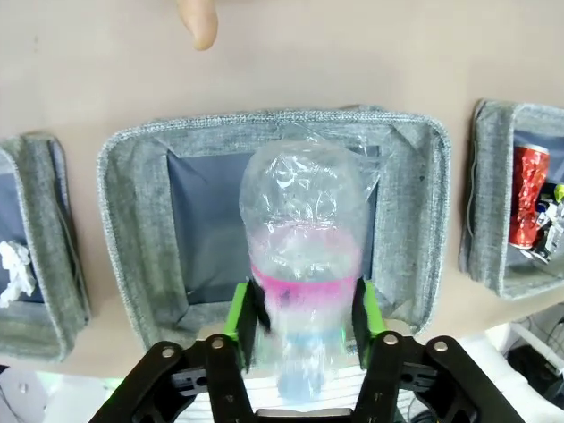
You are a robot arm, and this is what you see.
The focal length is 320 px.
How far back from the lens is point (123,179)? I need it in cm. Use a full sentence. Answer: The camera sees point (123,179) at a depth of 25.0 cm.
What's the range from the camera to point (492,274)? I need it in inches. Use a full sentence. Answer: Point (492,274) sits 12.0 in from the camera.
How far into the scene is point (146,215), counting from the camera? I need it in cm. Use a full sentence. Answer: Point (146,215) appears at a camera distance of 29.0 cm.
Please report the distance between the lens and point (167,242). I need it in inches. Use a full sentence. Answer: Relative to the camera, point (167,242) sits at a depth of 12.1 in.
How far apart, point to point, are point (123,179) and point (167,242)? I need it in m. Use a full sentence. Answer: As the crow flies, point (123,179) to point (167,242) is 0.084 m.
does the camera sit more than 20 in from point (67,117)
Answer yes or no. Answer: no
